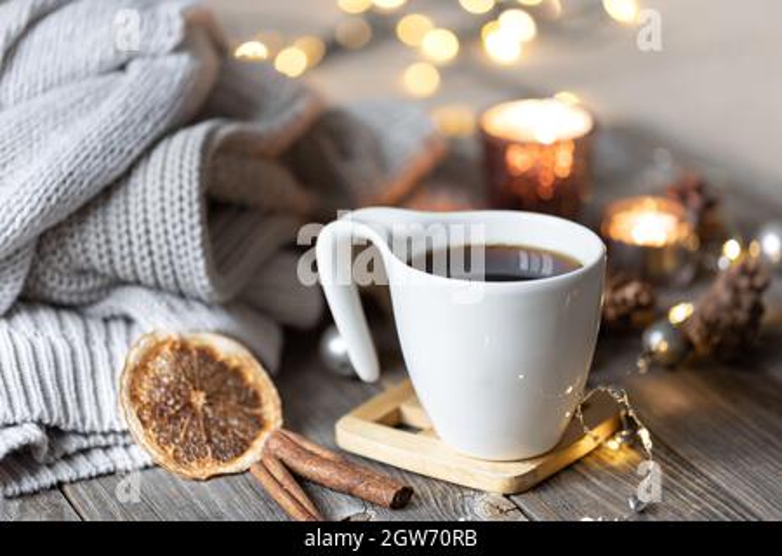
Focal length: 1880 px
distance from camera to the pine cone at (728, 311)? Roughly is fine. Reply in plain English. 34 inches.
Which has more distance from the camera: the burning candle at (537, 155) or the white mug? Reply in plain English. The burning candle is further away.
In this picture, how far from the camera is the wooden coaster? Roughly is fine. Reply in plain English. Close to 30 inches.
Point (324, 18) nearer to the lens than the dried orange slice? Nope.
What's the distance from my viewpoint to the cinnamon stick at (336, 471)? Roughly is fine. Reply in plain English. Depth: 30 inches.
